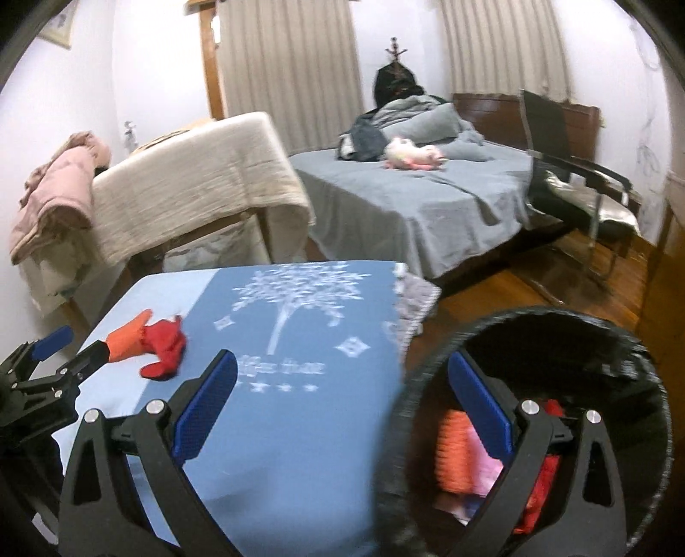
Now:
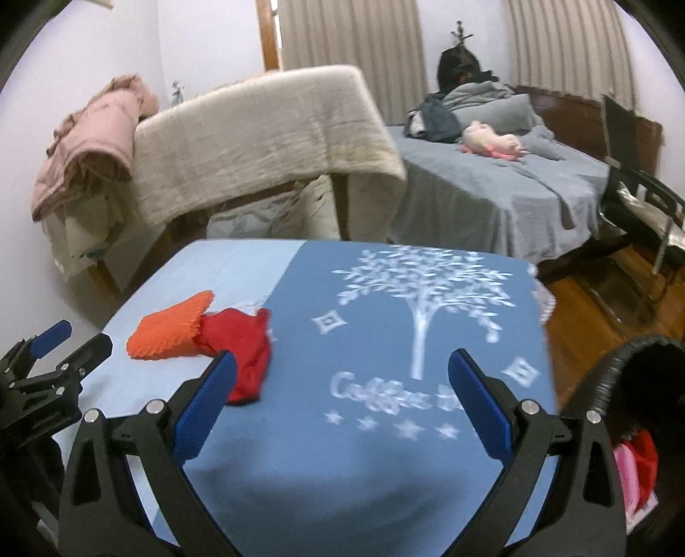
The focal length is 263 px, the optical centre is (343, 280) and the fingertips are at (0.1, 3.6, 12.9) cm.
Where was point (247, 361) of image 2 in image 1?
[166, 348]
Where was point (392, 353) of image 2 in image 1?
[258, 339]
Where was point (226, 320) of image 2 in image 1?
[160, 327]
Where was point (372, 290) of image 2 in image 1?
[256, 299]
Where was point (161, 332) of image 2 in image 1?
[120, 341]
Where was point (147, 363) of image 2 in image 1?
[112, 365]
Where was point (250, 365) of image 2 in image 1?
[167, 351]
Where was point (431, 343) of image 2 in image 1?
[287, 330]
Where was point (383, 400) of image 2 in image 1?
[246, 368]
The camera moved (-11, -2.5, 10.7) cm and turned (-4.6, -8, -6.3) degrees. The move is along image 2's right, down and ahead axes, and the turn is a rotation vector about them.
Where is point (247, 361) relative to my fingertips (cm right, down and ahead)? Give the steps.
In image 1: (166, 348)
Lens distortion: too large to triangulate
Depth by eye ≈ 19.6 cm
Right of the camera ≈ -7.8 cm
Down from the camera ≈ 6.5 cm
Offset = (right, down, depth) − fingertips = (-7.8, 6.5, 19.6) − (0.1, 3.6, 12.9) = (-7.9, 2.9, 6.7) cm
If I closed now, would that point be between the fingertips? no
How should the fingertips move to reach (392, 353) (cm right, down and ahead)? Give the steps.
In image 1: (258, 339)
Lens distortion: too large to triangulate
Depth by eye ≈ 22.0 cm
Right of the camera ≈ 4.2 cm
Down from the camera ≈ 6.3 cm
Offset = (right, down, depth) − fingertips = (4.2, 6.3, 22.0) − (0.1, 3.6, 12.9) = (4.1, 2.7, 9.1) cm
If I closed now, would that point be between the fingertips? no
